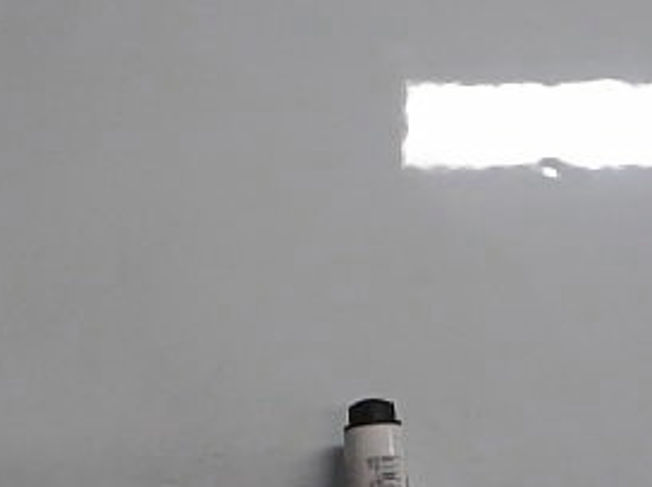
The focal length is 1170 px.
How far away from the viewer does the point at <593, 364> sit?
13.5 inches

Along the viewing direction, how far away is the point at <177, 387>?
13.4 inches

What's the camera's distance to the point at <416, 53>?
14.7 inches

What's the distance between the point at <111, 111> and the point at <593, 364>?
6.4 inches

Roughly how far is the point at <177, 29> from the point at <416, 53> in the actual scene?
2.9 inches

